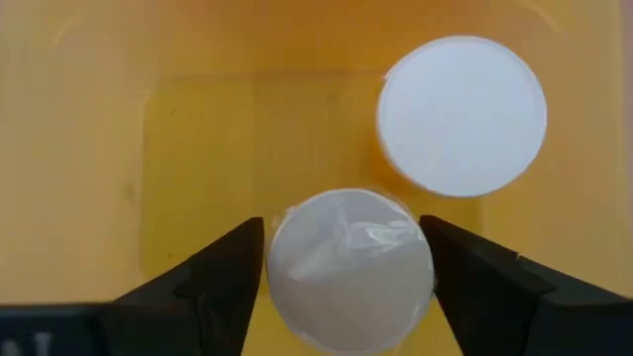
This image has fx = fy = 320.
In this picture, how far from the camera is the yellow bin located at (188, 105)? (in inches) 6.3 inches or so.
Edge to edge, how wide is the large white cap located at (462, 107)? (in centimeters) Approximately 4.4 centimeters.
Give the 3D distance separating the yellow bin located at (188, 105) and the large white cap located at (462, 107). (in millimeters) Somewhere around 130 millimeters.
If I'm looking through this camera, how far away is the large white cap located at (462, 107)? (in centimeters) I'd say 8.5 centimeters.
